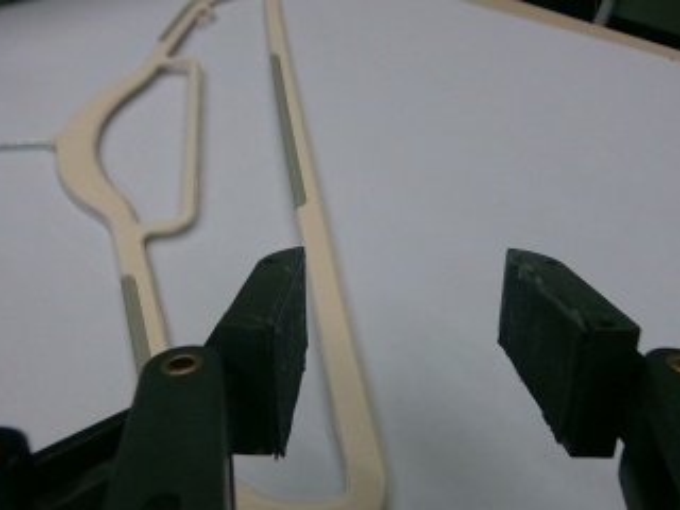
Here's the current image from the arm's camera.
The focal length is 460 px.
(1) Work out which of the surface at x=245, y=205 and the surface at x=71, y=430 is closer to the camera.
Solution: the surface at x=71, y=430
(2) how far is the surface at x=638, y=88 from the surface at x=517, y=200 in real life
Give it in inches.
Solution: 7.0 inches
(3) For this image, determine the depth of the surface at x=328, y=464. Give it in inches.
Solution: 5.6 inches
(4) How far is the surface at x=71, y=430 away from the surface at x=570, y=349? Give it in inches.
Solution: 6.0 inches
